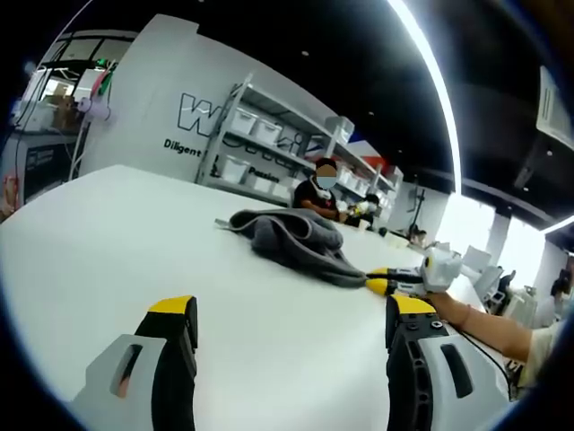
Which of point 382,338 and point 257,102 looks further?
point 257,102

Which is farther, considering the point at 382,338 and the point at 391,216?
the point at 391,216

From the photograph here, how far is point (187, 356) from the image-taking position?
6.3 cm

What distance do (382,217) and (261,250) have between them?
5.15 meters

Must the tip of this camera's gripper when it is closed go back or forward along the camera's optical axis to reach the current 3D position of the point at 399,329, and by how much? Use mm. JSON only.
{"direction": "back", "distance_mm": 52}

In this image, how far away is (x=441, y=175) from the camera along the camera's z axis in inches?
162.04

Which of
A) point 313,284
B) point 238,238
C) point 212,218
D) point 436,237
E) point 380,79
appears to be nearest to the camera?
point 313,284

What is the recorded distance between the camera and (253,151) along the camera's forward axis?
263.6cm

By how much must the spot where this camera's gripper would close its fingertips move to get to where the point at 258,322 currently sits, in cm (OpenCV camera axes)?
(-2.9, 5.5, 3.9)

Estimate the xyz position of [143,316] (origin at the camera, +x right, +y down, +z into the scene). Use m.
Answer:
(-0.119, 0.082, 0.102)

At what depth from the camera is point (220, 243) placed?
12.34 inches

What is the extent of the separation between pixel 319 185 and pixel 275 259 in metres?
1.59

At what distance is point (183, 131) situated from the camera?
1.98m

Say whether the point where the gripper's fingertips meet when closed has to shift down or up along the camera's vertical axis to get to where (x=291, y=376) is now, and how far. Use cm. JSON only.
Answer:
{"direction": "down", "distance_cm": 7.5}

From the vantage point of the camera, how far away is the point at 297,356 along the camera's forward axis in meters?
0.13

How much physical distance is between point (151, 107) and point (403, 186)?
648.2 centimetres

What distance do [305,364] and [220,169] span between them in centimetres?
222.5

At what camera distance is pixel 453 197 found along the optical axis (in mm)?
4461

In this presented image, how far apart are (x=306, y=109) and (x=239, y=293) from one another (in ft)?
10.87

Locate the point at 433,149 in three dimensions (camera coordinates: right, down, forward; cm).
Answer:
(320.6, -146.2, 318.4)

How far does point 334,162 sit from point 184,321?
76.20 inches

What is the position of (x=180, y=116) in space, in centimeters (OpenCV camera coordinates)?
(-138.5, -124.3, 187.5)

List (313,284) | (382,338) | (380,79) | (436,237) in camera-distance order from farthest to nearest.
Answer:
(436,237), (380,79), (313,284), (382,338)

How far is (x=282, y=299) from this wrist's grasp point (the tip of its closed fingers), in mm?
111

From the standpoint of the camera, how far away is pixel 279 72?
240.2cm

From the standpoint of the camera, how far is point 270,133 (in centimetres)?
204.7

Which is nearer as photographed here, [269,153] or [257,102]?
[257,102]
